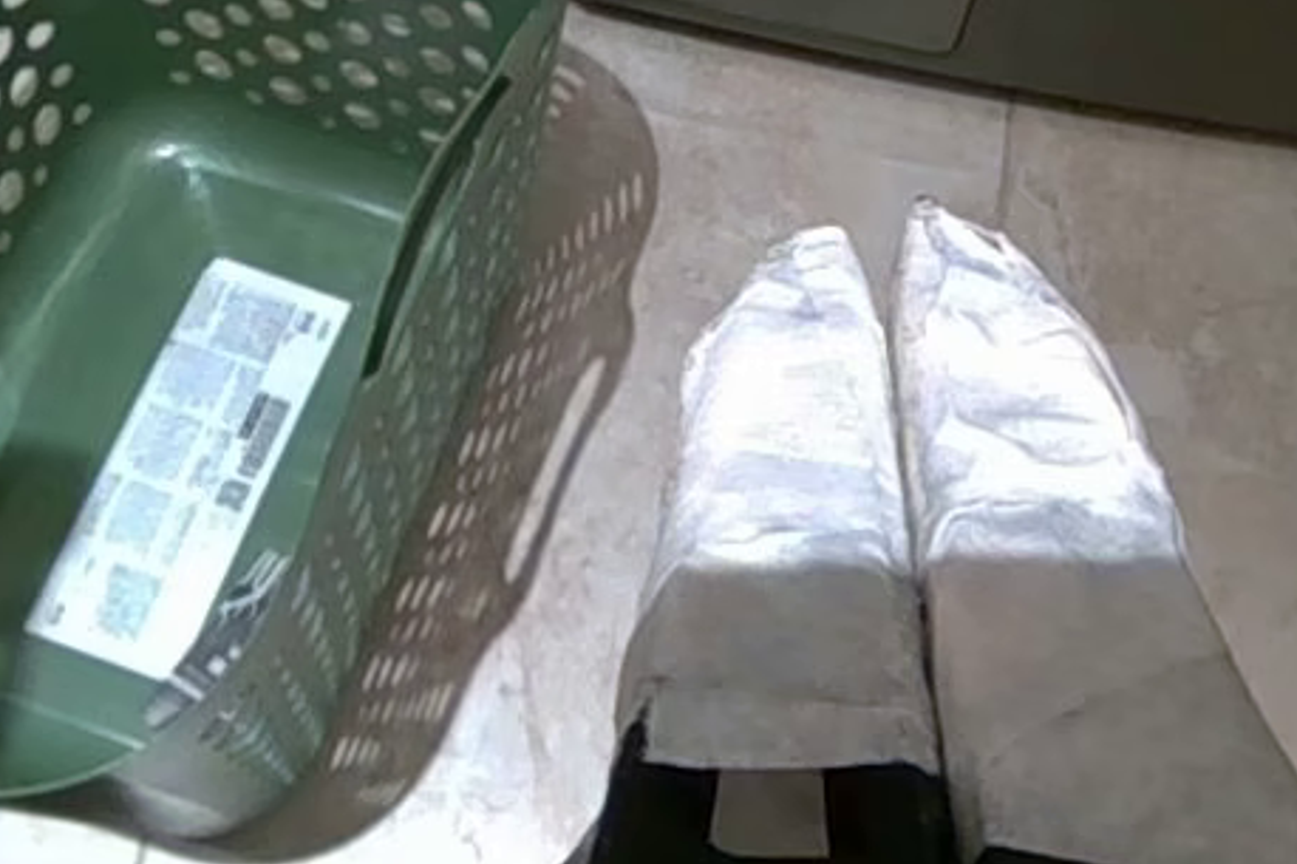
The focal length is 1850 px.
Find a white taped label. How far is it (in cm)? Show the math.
Pixel: (188, 471)
Endpoints: (96, 658), (285, 281)
Span in the image = √((285 − 96)² + (658 − 281)²) = 422 px
Actual span ≈ 19.2 cm
Depth = focal length × actual span ÷ span in the image = 1850 × 19.2 ÷ 422 = 84.2 cm
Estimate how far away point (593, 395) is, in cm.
86.7
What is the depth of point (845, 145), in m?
0.930
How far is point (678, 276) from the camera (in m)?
0.894
